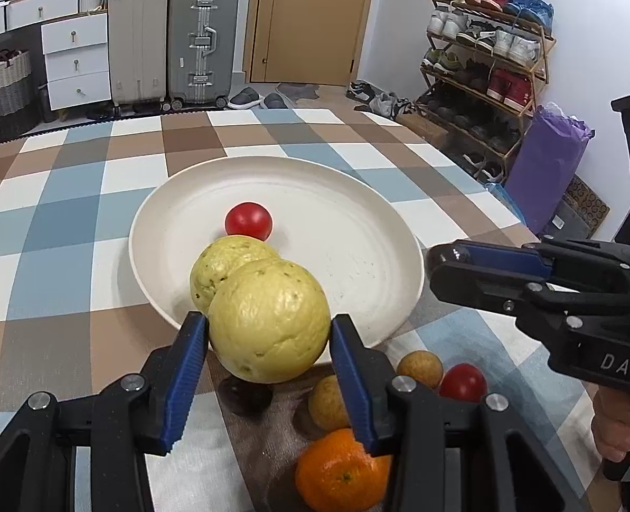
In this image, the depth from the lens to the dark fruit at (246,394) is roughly 0.16m.
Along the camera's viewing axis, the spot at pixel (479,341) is 0.22m out.
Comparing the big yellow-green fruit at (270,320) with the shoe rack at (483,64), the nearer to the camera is the big yellow-green fruit.
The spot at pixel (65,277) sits 0.18m from the camera.
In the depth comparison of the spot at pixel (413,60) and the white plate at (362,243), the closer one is the white plate at (362,243).
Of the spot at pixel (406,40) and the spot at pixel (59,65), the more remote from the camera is the spot at pixel (406,40).
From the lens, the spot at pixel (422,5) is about 1.98m away.
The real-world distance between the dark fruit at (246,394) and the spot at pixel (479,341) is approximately 0.17m.
